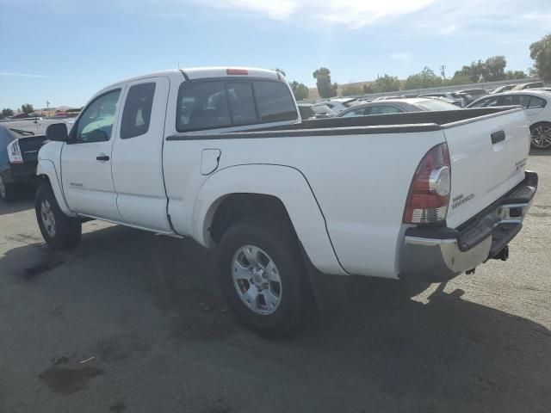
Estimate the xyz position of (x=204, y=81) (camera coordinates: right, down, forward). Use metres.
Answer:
(-0.67, -1.19, 4.43)

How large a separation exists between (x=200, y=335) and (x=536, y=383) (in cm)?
237

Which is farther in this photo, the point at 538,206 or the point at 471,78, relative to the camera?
the point at 471,78

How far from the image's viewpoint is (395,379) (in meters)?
2.98

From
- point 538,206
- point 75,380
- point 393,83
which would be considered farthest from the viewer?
point 393,83

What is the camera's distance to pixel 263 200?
354 centimetres

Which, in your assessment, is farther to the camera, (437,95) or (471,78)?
(471,78)

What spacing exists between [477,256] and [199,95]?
9.28 feet

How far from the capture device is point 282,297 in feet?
11.0

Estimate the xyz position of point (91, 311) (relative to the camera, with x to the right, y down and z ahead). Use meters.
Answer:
(-1.70, 0.98, 4.33)

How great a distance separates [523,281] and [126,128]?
398cm

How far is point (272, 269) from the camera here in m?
3.45

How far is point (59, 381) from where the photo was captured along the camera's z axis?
10.7ft

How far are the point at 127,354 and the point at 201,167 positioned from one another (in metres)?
1.53

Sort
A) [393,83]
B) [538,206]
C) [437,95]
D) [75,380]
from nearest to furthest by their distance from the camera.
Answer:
[75,380] → [538,206] → [437,95] → [393,83]

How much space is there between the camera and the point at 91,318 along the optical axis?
165 inches

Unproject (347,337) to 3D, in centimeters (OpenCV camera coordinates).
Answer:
(55, 100, 356)

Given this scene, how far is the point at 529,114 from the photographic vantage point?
11.7 metres

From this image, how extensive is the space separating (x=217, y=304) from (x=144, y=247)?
2257 millimetres

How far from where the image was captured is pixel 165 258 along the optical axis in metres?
5.67

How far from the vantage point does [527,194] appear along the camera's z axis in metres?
3.67

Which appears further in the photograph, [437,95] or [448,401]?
[437,95]
